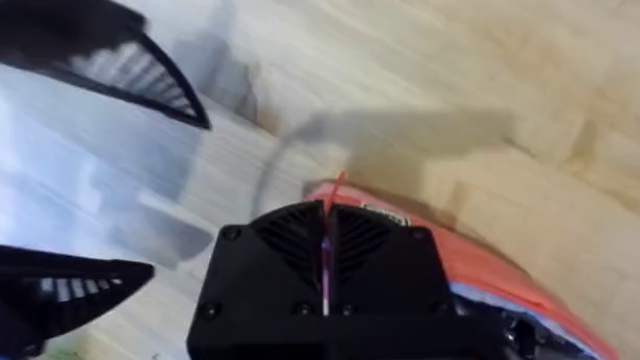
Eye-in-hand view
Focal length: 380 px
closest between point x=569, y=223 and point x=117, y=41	point x=117, y=41
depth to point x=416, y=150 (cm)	30.4
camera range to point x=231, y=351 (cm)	9.9
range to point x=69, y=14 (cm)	15.2
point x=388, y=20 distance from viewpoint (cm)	29.5
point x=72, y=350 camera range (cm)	34.0
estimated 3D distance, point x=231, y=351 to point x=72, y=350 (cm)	33.0
